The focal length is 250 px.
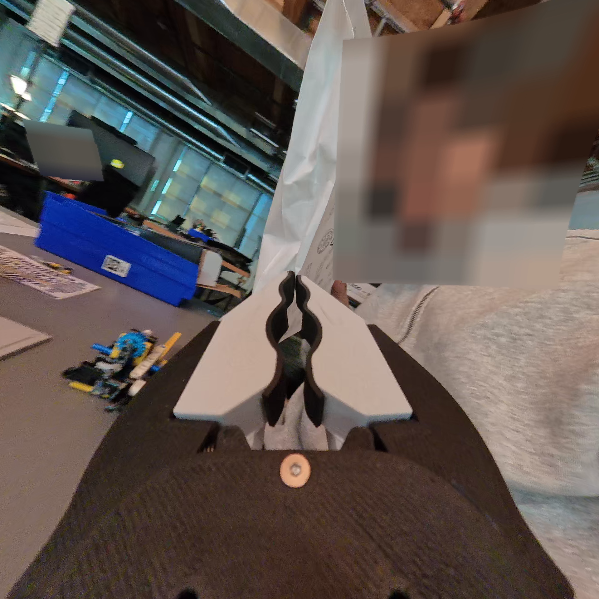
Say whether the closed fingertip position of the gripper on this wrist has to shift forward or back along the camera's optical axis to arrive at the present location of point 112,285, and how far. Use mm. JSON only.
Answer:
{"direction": "forward", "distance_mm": 317}

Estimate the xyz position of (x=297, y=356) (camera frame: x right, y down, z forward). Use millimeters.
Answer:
(-3, 109, 483)

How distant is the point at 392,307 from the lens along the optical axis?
14.83 inches

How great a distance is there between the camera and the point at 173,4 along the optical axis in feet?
9.909

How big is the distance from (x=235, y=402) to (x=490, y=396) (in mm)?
202

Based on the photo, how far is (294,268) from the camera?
0.142 m

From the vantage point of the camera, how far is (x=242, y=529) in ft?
0.140

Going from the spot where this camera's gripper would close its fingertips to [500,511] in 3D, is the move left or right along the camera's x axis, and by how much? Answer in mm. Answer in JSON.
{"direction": "right", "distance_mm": 38}

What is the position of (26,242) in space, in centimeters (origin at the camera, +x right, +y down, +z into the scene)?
(-49.9, -10.4, 45.8)

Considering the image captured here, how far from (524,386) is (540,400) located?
0.041 feet

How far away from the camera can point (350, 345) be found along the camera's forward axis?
85 mm

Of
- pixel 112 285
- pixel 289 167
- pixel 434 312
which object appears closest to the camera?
pixel 289 167

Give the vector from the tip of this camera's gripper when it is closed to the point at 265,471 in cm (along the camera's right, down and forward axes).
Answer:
(-0.7, 4.9, -10.3)

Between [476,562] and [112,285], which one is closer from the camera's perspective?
[476,562]

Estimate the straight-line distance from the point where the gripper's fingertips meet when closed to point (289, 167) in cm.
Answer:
5.9

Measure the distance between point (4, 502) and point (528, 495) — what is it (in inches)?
12.13

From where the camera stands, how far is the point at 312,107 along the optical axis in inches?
5.00

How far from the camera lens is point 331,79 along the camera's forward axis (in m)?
0.123

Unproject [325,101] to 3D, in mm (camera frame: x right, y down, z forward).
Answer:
(13, -99, 126)

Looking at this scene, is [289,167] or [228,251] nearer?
[289,167]

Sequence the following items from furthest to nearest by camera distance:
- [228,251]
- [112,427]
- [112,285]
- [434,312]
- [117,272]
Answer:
[228,251] → [117,272] → [112,285] → [434,312] → [112,427]

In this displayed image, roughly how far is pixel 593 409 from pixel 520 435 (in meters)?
0.041

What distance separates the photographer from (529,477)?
153 mm

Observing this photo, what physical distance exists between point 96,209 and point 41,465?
2.120 ft

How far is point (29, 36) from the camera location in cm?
482.3

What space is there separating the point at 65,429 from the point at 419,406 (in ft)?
0.753

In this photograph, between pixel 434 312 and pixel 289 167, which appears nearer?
pixel 289 167
